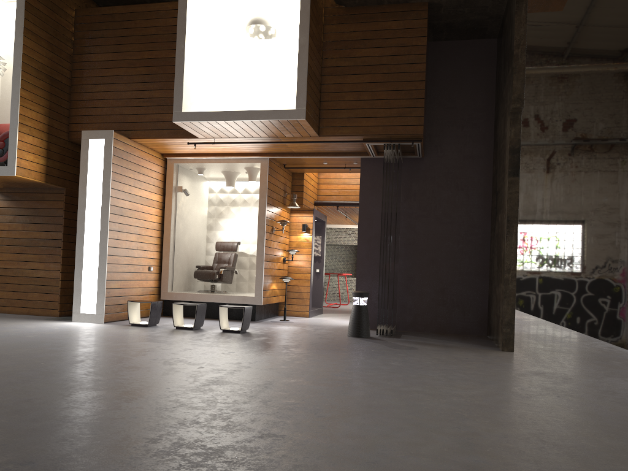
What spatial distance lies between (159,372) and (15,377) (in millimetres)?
1118

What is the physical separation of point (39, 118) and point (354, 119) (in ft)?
16.5

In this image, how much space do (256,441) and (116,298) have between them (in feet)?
21.9

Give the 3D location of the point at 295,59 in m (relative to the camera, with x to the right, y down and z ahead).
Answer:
(-0.31, -3.50, 9.38)

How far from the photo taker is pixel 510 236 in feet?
23.7

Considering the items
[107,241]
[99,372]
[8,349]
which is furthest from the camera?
[107,241]

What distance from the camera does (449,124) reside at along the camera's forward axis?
940cm

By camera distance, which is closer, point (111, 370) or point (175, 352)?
point (111, 370)

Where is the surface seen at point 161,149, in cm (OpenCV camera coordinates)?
(-276, -205, 982)

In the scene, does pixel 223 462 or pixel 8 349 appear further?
pixel 8 349

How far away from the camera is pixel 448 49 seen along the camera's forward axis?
9.45 m

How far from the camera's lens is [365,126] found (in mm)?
8294

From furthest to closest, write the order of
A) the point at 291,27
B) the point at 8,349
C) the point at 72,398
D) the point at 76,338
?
the point at 291,27, the point at 76,338, the point at 8,349, the point at 72,398

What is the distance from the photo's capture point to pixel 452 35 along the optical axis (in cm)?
926

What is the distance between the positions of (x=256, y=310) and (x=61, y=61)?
17.8 ft

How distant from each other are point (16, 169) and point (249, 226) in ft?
15.5

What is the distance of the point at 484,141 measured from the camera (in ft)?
30.4

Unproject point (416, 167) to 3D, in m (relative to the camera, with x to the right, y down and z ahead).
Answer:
(1.80, -1.66, 9.50)

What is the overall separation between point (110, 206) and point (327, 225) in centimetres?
978

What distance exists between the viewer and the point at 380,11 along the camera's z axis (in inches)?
327

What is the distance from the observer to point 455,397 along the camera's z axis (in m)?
4.27

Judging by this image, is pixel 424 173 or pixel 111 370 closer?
pixel 111 370

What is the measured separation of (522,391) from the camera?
4.60 metres
